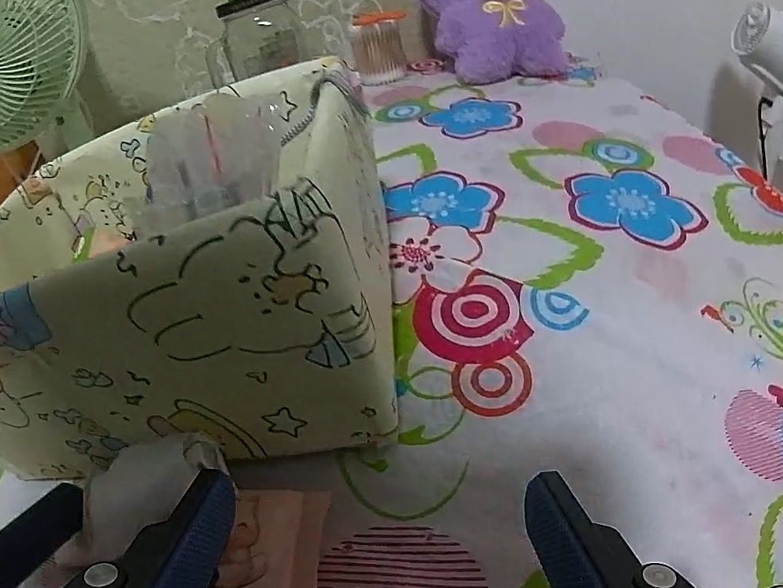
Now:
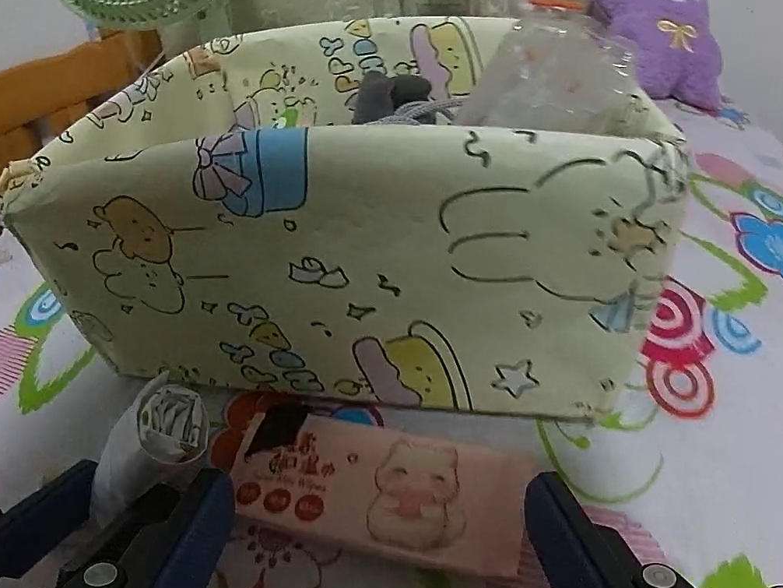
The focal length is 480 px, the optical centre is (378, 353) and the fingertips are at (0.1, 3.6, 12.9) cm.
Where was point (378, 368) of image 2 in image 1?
[177, 437]
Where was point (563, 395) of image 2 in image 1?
[338, 428]
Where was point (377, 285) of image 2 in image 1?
[131, 379]
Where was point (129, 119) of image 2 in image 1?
out of view
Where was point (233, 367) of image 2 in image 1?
[84, 458]
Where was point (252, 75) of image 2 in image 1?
[79, 190]
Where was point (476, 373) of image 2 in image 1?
[251, 426]
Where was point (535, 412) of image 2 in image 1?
[322, 447]
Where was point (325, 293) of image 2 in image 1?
[104, 391]
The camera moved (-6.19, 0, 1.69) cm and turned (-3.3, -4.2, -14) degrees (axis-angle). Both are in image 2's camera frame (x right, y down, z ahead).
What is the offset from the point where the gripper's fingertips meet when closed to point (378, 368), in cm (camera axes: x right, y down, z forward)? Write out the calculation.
In image 1: (177, 437)
Lens distortion: too large to triangulate
Depth by eye ~ 14.2 cm
Right of the camera = (x - centre x) * depth / focal length = (378 - 378) * 14.2 / 480 = 0.0 cm
Down from the camera = (y - centre y) * depth / focal length = (368 - 353) * 14.2 / 480 = 0.4 cm
From the fingertips = (right, down, depth) - fingertips = (0.0, 0.4, 14.2) - (0.1, 3.6, 12.9) = (-0.1, -3.2, 1.3) cm
Between the fingers? no
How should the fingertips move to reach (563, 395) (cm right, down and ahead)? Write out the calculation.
In image 1: (338, 428)
Lens distortion: small
Corrected for the turn = (338, 428) rotated by (3.3, 4.2, 14) degrees = (360, 392)
Disparity in x = 360 - 563 = -203 px
Pixels from centre = 360 - 378 = -18 px
Depth = (focal length * move right - pixels from centre * move ahead) / disparity = (480 * (-6.19) - (-18) * 1.69) / (-203) = (-2971.2 - (-30.42)) / (-203) = -2940.78 / (-203) = 14.5 cm
Right of the camera ~ 5.9 cm
Down from the camera ~ 1.3 cm
From the fingertips = (right, down, depth) - fingertips = (5.9, 1.3, 14.5) - (0.1, 3.6, 12.9) = (5.8, -2.3, 1.6) cm
Between the fingers? no
